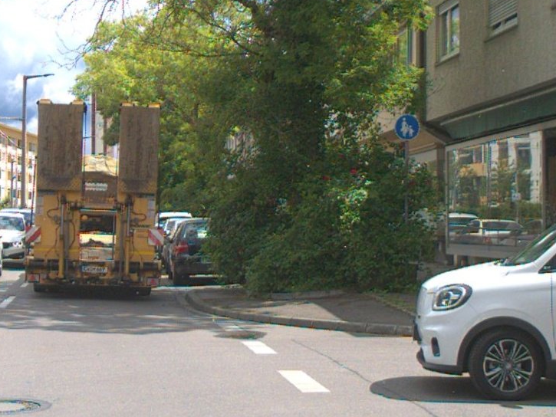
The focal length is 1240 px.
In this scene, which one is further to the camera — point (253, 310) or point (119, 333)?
point (253, 310)

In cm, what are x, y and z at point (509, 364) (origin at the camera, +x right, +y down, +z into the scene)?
(188, 122, 1048)

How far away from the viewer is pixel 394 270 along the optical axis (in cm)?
2102

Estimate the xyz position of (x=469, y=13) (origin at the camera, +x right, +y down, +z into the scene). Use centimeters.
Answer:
(380, -373, 2539)

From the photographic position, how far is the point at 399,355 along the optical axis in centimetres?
1393

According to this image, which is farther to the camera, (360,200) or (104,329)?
(360,200)

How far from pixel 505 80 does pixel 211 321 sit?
7.73 meters

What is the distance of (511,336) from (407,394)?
1027mm

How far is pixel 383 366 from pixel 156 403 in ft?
10.8

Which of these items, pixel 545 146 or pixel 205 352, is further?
pixel 545 146

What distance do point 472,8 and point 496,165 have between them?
3756 millimetres

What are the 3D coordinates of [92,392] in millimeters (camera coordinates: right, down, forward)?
(-1637, 1553, 10859)

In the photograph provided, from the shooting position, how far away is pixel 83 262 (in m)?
22.3

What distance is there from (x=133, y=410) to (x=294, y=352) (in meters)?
4.46

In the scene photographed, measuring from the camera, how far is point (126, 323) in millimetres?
18183

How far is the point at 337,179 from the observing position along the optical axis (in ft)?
73.0

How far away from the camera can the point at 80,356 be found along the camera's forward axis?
13507 mm

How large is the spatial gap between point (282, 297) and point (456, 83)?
288 inches

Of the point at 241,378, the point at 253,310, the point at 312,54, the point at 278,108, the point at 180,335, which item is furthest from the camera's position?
the point at 278,108

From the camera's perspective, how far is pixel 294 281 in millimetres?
21547

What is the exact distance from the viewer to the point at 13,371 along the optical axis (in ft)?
40.2

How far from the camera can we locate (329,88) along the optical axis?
2075 centimetres

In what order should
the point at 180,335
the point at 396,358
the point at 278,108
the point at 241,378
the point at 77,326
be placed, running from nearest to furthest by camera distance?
the point at 241,378 < the point at 396,358 < the point at 180,335 < the point at 77,326 < the point at 278,108
